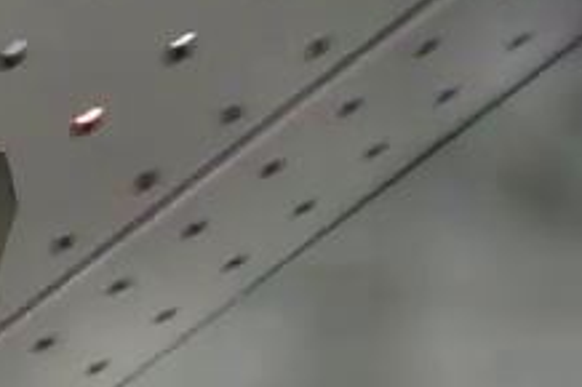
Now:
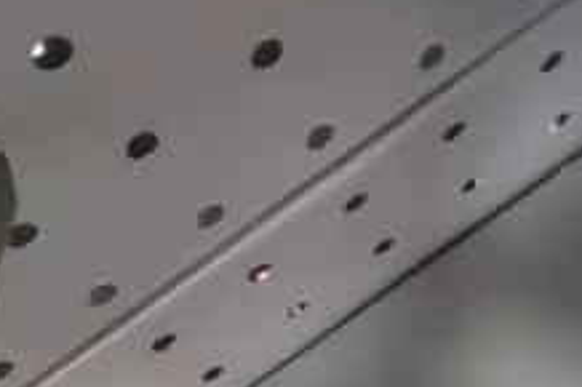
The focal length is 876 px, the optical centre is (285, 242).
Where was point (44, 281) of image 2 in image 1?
[89, 169]
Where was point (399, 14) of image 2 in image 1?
out of view
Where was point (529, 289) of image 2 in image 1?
[500, 186]
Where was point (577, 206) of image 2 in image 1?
[540, 116]
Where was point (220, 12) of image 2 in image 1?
out of view
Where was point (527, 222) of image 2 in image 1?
[498, 131]
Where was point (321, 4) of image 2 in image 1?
out of view
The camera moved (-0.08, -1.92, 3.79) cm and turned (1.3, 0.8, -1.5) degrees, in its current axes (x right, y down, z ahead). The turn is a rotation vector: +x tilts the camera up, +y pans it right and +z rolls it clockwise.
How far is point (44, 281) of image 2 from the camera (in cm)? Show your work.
Match in image 1: (89, 169)
Lens distortion: small
With the camera's turn undone = (89, 169) rotated by (-1.3, -0.8, 1.5) degrees = (78, 184)
Shift in y = 184 - 281 = -97 px
Pixels from centre = 184 - 242 = -58 px
Depth = (focal length * move down - pixels from centre * move ahead) / shift = (876 * (-1.92) - (-58) * 3.79) / (-97) = (-1681.92 - (-219.82)) / (-97) = -1462.1 / (-97) = 15.1 cm
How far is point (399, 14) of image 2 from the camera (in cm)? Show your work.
Match in image 1: out of view, so can't triangulate
Depth by eye ≈ 14.1 cm
